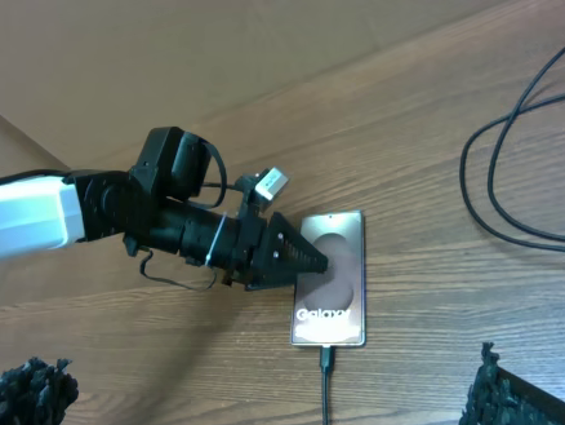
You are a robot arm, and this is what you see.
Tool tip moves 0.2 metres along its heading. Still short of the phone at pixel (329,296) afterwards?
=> Yes
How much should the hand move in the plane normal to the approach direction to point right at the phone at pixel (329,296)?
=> 2.5 inches right; 7.5 inches down
